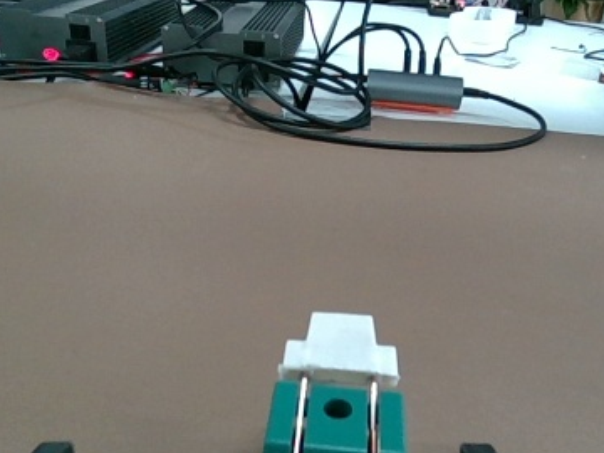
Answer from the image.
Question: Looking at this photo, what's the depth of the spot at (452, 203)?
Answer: 44.0 cm

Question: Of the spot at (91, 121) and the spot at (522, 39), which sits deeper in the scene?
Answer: the spot at (522, 39)

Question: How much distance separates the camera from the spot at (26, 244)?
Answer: 36.7 cm

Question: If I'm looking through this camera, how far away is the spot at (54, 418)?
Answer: 25.2 cm

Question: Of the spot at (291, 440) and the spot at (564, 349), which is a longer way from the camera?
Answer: the spot at (564, 349)

